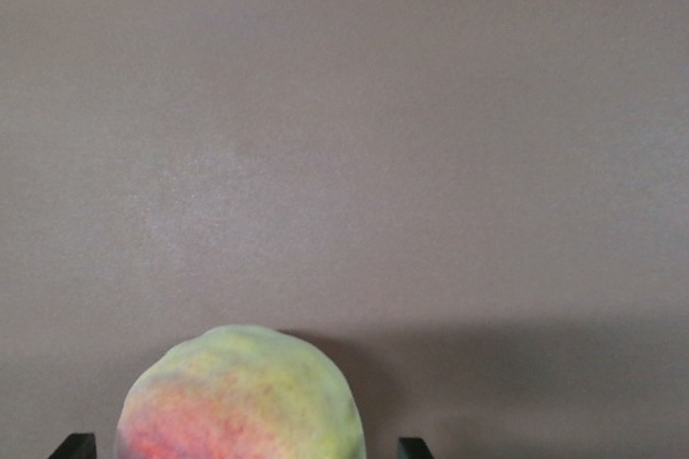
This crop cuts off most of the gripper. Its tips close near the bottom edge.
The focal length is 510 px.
Distance from the end of the fingers to the peach, please. Answer in cm. A rough figure will do. Number only.
3
